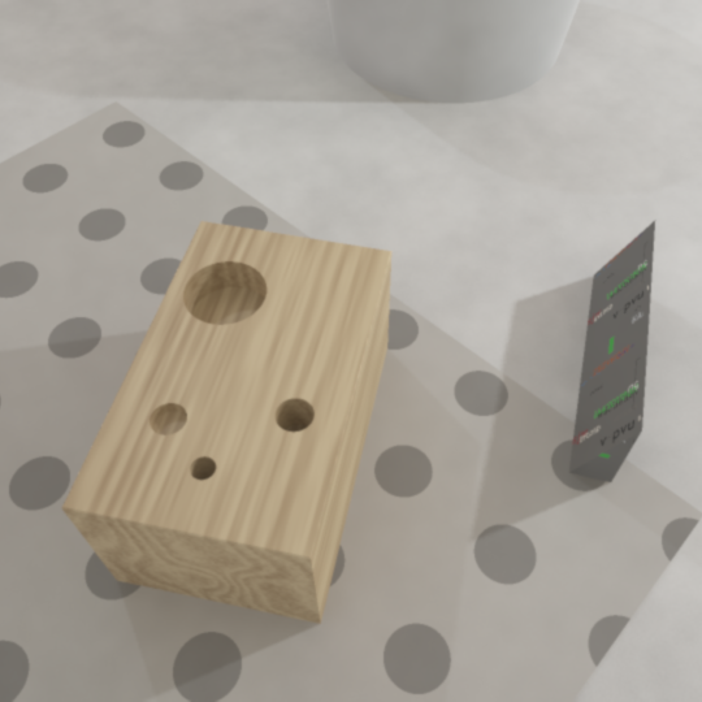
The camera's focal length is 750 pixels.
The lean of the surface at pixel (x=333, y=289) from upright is 90°.
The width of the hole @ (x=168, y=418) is 14mm.
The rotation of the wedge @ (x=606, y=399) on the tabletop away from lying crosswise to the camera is 74°.
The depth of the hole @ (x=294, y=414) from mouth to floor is 19mm.
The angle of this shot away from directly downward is 36°.
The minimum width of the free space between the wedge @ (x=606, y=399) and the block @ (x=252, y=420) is 95mm.
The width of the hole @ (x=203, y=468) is 9mm.
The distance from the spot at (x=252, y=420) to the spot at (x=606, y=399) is 165mm.
